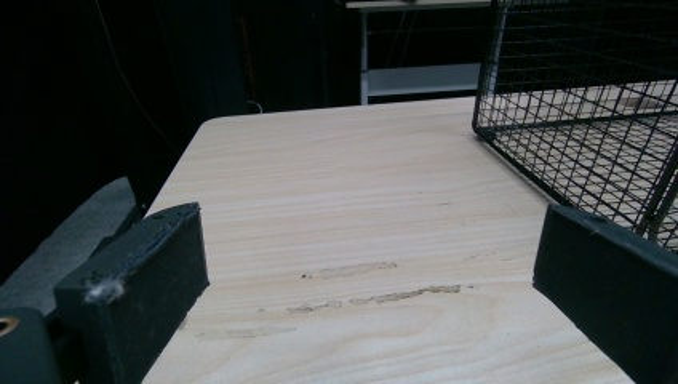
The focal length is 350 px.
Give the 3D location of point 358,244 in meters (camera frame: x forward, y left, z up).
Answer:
(0.234, -0.013, -0.035)

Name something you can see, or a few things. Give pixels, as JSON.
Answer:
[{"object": "black wire basket", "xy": [590, 120]}]

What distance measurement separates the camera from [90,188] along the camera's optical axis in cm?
157.5

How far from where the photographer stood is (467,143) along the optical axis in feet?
1.20

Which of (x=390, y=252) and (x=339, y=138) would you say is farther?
(x=339, y=138)

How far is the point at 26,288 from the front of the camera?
125.4cm

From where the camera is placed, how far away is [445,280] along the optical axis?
20.1 centimetres

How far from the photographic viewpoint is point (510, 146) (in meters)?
0.35

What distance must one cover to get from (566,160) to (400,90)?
1414 millimetres

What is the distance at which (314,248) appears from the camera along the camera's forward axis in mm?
232

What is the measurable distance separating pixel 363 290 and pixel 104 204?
1921mm

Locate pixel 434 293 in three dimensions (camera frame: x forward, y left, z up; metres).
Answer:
(0.193, -0.053, -0.056)

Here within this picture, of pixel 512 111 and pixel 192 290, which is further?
pixel 512 111

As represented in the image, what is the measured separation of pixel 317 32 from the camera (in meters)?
1.84

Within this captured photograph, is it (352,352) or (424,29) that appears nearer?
(352,352)

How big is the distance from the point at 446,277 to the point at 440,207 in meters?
0.08

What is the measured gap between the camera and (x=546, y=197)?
270mm

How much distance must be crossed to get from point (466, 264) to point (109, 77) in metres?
1.46
